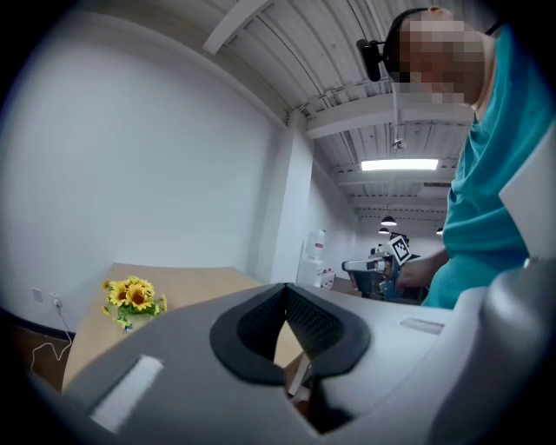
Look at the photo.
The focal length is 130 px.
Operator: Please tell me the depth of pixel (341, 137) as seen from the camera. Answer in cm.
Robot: 198.5 cm
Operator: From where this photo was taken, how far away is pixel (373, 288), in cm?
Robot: 27.8 cm
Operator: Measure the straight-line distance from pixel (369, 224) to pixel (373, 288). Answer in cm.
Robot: 540.4 cm
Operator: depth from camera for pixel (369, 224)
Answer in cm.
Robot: 457.1 cm
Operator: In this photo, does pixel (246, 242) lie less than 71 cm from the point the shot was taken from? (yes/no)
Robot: no
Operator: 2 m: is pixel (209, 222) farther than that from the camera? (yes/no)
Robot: no
